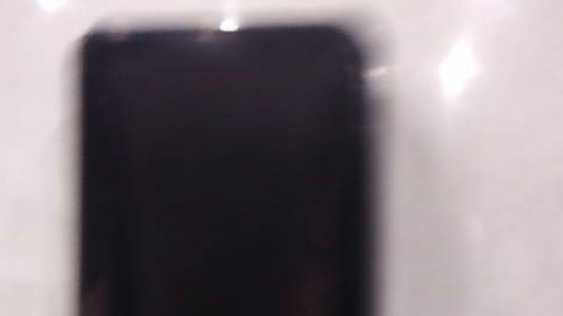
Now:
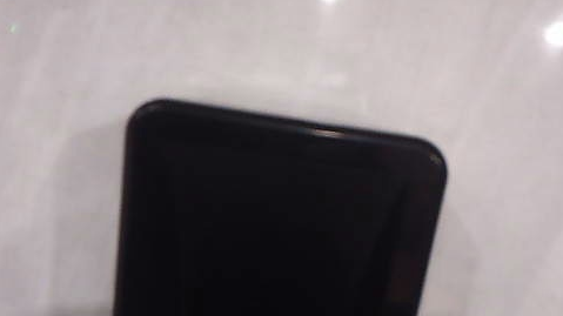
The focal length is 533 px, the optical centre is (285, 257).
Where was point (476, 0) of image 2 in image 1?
out of view
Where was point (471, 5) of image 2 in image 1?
out of view
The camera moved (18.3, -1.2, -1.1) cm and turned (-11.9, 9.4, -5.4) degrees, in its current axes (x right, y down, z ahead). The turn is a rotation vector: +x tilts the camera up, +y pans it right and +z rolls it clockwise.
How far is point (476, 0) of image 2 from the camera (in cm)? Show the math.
Same point in image 1: out of view, so can't triangulate
Estimated depth ≈ 10.6 cm
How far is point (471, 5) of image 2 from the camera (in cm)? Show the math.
Same point in image 1: out of view, so can't triangulate
Estimated depth ≈ 10.6 cm
